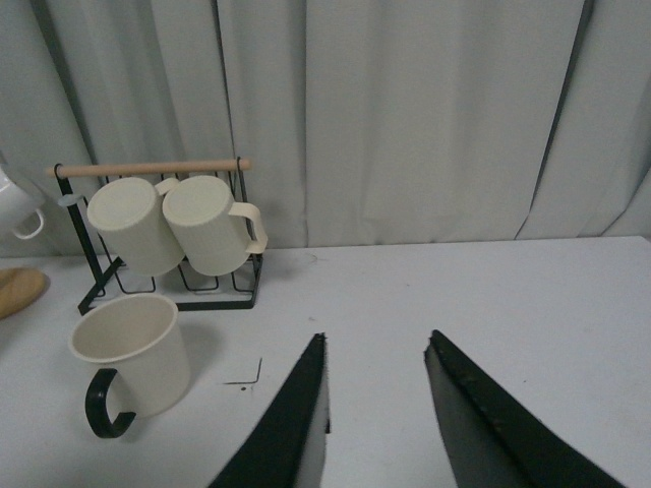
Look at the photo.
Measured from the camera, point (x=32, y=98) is 0.484 meters away.
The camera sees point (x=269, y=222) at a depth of 0.611 meters.
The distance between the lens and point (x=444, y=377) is 0.085 meters.
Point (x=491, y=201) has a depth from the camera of 0.600 meters.
